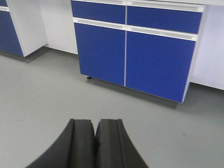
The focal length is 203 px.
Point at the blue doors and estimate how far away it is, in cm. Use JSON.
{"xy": [134, 53], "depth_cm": 123.0}
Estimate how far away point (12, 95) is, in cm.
158.7
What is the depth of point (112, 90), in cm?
156.2
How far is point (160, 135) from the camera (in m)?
1.198
